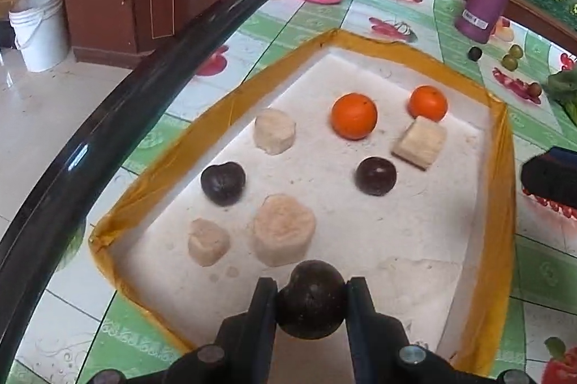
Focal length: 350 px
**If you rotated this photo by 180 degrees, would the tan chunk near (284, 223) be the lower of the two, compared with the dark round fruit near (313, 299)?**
Yes

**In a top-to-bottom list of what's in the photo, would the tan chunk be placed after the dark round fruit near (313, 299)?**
No

